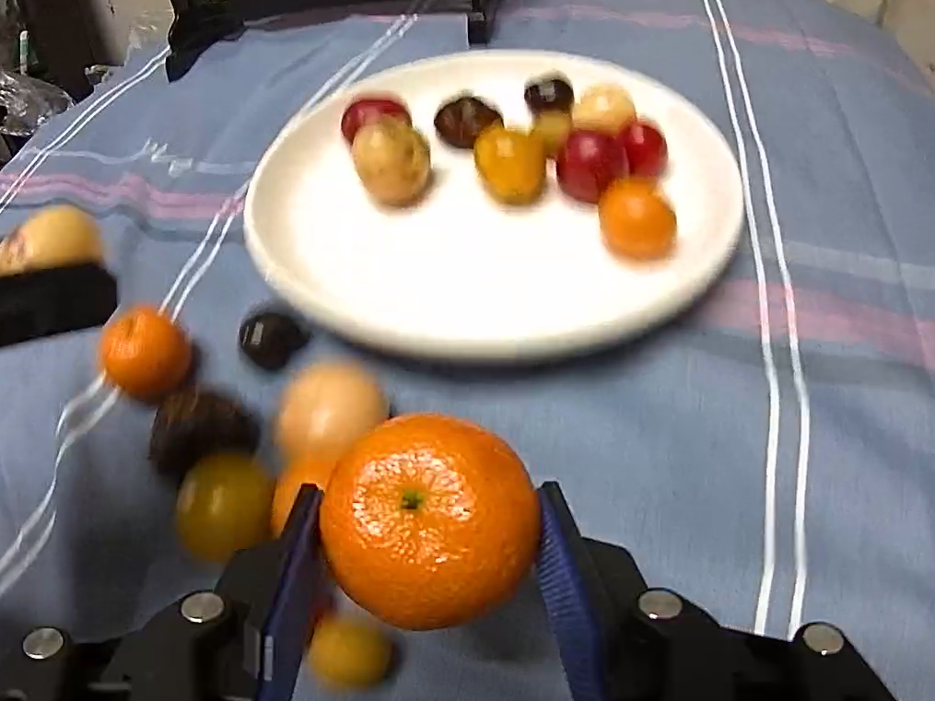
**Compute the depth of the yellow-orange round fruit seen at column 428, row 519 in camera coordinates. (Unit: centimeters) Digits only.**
10

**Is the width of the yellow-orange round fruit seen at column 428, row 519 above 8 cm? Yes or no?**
no

